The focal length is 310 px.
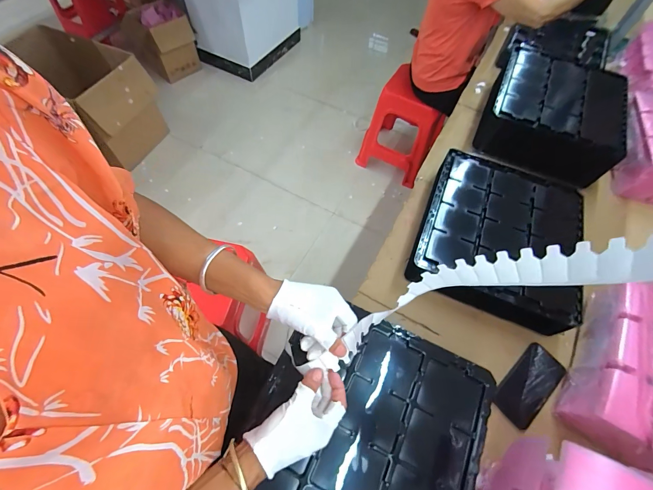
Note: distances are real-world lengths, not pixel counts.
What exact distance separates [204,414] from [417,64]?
4.819ft

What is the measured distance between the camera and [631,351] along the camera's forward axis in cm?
51.9

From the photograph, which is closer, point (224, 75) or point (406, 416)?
point (406, 416)

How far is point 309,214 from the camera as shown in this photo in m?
1.675

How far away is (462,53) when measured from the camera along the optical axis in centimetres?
123.8

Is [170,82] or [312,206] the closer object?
[312,206]

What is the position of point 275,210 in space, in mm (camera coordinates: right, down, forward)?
(-277, -187, 1665)

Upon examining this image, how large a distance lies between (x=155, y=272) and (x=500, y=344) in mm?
651

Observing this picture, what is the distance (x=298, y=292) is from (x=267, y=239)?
1.227 metres

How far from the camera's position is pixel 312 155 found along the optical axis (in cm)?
191.5

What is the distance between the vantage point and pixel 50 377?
0.181 meters

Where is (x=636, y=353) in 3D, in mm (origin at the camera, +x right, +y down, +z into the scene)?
(521, 183, 514)

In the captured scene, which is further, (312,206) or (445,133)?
(312,206)

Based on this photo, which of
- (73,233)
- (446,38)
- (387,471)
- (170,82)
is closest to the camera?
(73,233)

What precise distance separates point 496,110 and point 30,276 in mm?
1007

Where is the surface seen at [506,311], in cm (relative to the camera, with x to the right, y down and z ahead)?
(38.0, 13.9, 64.4)

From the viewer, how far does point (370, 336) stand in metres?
0.539

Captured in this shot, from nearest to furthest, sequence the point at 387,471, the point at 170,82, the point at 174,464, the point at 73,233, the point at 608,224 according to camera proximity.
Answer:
the point at 73,233 < the point at 174,464 < the point at 387,471 < the point at 608,224 < the point at 170,82

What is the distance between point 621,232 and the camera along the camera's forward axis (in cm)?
88.1

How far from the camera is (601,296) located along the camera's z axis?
0.631m

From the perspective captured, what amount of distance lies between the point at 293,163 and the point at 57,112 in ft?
5.763

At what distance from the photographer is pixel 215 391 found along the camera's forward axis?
375 mm

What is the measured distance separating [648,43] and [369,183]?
1152 mm
